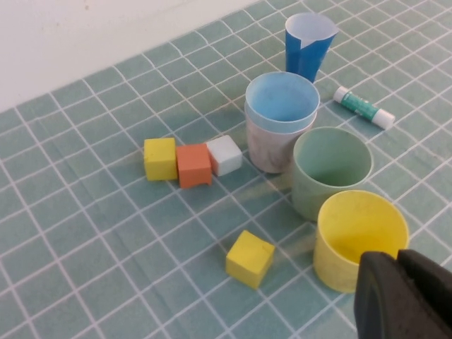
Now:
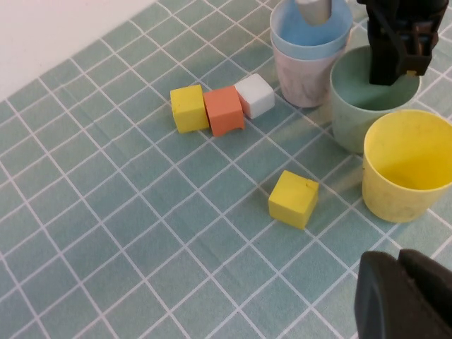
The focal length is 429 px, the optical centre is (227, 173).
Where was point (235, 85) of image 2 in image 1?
[207, 143]
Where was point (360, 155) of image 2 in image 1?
[314, 224]
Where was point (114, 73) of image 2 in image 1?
[91, 113]
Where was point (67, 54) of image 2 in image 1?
[47, 89]
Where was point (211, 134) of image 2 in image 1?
[178, 186]
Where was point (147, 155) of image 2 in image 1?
[113, 198]
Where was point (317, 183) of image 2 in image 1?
[273, 246]
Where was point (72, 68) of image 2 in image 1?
[50, 102]
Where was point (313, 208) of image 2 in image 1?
[266, 269]
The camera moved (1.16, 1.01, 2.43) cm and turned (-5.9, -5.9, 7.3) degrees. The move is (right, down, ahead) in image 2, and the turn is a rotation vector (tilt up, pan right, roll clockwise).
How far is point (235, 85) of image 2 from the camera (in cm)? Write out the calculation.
Same point in image 1: (207, 143)
Lens distortion: small
Corrected for the turn = (207, 143) rotated by (5.9, 5.9, -7.3) degrees = (245, 98)
Parallax in y = 98 − 85 = 13 px
Pixels from centre = 98 − 173 = -75 px
Depth = (focal length × move down − pixels from centre × move ahead) ÷ parallax = (429 × 1.01 − (-75) × 2.43) ÷ 13 = (433.29 − (-182.25)) ÷ 13 = 615.54 ÷ 13 = 47.3 cm
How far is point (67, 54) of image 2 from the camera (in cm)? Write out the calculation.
Same point in image 1: (47, 89)
Lens distortion: small
Corrected for the turn = (47, 89) rotated by (5.9, 5.9, -7.3) degrees = (82, 67)
Parallax in x = 82 − 67 = 15 px
Pixels from centre = 82 − 227 = -145 px
Depth = (focal length × move right − pixels from centre × move ahead) ÷ parallax = (429 × 1.16 − (-145) × 2.43) ÷ 15 = (497.64 − (-352.35)) ÷ 15 = 849.99 ÷ 15 = 56.7 cm
